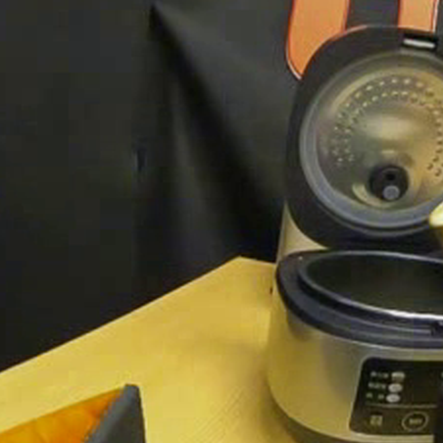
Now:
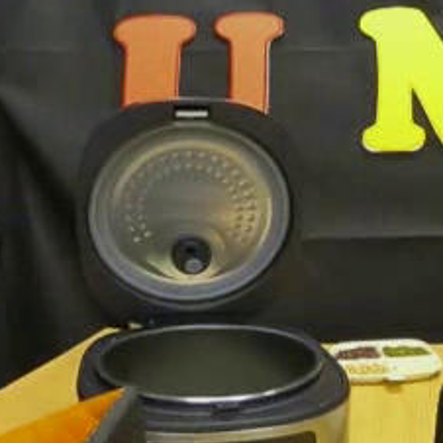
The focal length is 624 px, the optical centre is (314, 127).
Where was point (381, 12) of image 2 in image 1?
out of view
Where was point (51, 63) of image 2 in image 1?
out of view
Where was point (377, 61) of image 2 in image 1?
out of view
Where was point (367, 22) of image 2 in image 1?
out of view
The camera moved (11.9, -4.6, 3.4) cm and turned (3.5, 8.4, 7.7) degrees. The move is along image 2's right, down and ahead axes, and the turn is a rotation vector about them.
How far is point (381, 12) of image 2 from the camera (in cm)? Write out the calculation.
Match in image 1: out of view, so can't triangulate
Depth by eye ≈ 116.4 cm
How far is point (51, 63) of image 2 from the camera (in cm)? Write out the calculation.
Match in image 1: out of view, so can't triangulate
Depth by eye ≈ 114.4 cm
